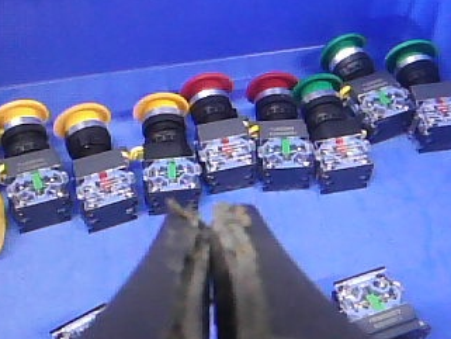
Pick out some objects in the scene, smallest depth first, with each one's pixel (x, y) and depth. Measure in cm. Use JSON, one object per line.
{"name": "black block with yellow cap", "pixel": [104, 180], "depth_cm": 42.1}
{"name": "black block with yellow cap", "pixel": [170, 169], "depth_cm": 43.1}
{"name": "black block", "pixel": [226, 151], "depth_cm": 44.2}
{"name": "black block with green cap", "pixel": [339, 138], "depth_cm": 44.9}
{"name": "black block with green cap", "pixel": [385, 107], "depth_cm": 46.9}

